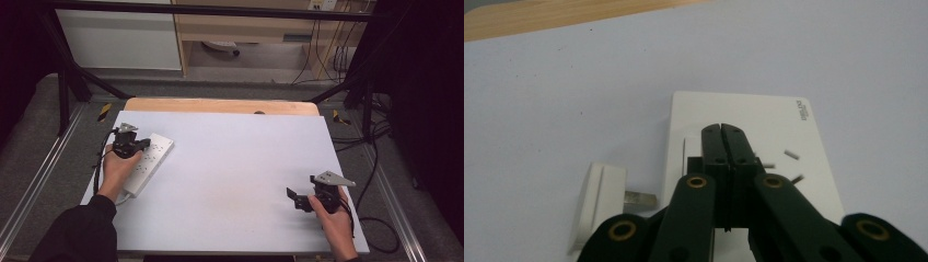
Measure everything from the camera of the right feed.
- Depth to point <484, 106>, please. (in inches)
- 6.3 inches
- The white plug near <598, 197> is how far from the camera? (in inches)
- 3.9 inches
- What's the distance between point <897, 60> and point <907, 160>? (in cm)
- 10.8 centimetres
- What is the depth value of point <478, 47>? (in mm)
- 190 millimetres
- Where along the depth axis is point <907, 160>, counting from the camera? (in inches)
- 6.2 inches
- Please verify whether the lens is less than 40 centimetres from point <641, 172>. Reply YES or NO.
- YES
